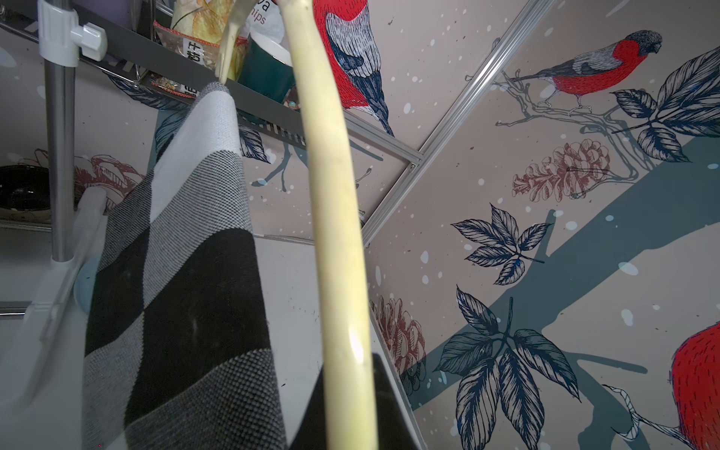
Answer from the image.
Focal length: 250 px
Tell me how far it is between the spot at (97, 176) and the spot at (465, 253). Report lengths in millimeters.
872 millimeters.
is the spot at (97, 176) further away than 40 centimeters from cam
Yes.
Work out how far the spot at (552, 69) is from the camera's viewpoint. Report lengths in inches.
22.5 inches.
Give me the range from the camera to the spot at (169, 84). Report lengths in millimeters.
350 millimeters.
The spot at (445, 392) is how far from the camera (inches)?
25.4 inches.
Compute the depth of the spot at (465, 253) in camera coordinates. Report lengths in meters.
0.664 meters.
